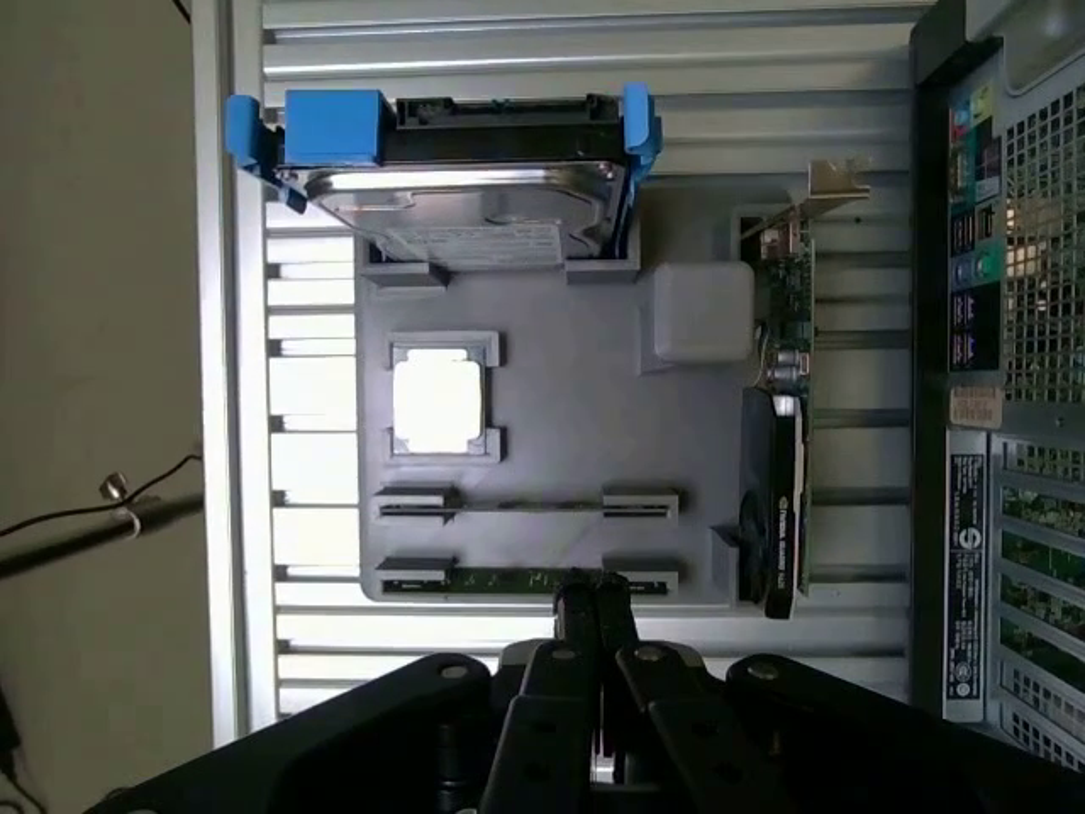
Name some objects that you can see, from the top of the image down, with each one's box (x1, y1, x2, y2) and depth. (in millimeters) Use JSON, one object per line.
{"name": "hard drive", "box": [227, 85, 661, 271], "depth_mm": 189}
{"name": "hard drive", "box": [737, 388, 807, 619], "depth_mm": 257}

